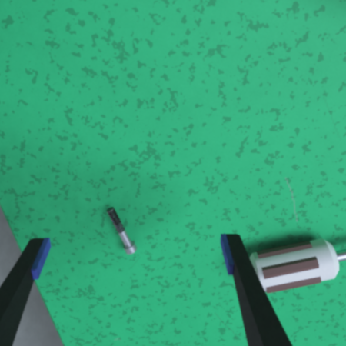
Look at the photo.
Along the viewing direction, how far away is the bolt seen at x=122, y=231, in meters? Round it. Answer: The bolt seen at x=122, y=231 sits about 0.20 meters away.
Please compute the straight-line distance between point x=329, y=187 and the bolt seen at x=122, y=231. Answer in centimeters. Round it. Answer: About 10 centimeters, straight-line.
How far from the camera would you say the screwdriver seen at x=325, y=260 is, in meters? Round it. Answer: Around 0.19 meters.
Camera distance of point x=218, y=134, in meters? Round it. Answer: Somewhere near 0.18 meters.
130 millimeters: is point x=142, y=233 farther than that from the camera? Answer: yep
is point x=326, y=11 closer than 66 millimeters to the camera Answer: nope
